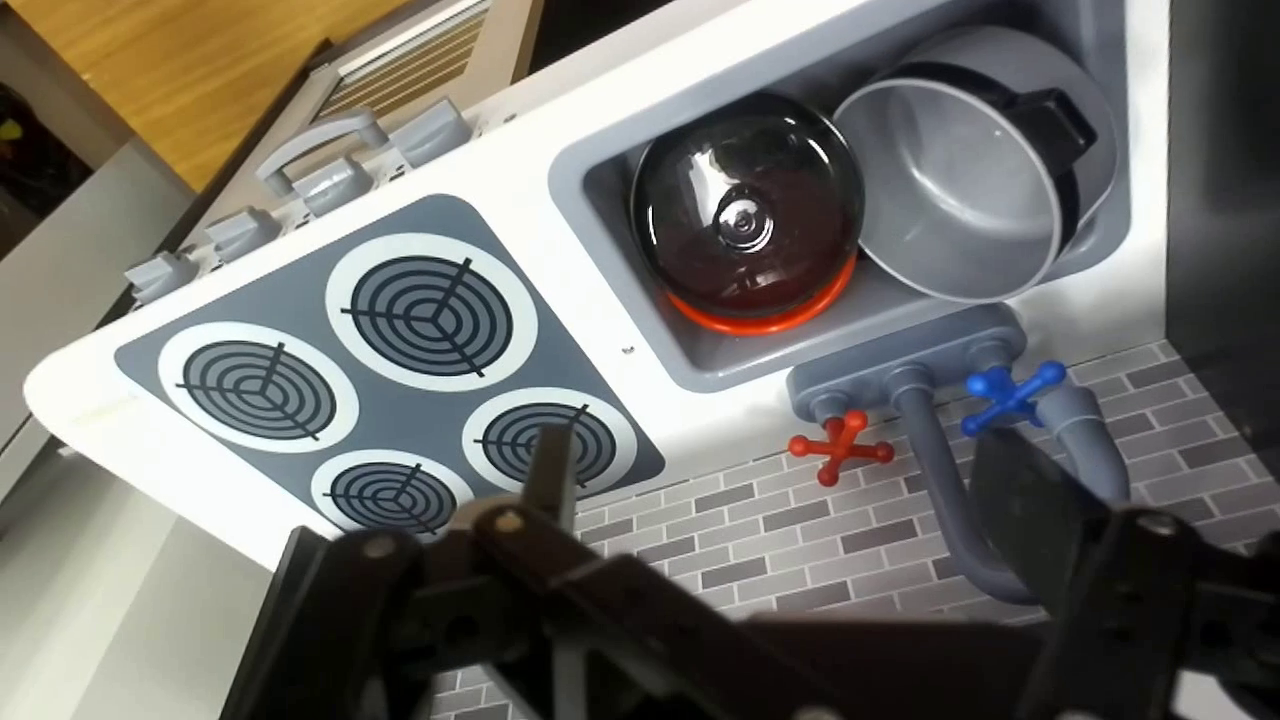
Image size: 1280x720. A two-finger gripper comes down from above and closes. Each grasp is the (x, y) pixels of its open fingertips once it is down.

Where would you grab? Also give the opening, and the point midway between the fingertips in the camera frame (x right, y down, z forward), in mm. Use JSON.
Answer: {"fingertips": [[970, 151], [1137, 108]], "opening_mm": 64, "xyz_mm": [171, -97, 304]}

